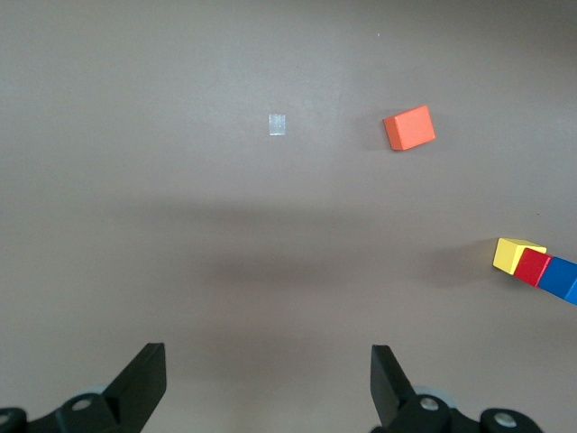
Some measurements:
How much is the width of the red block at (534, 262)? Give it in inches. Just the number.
1.6
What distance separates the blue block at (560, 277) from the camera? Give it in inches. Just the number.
18.5
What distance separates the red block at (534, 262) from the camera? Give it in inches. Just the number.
20.2
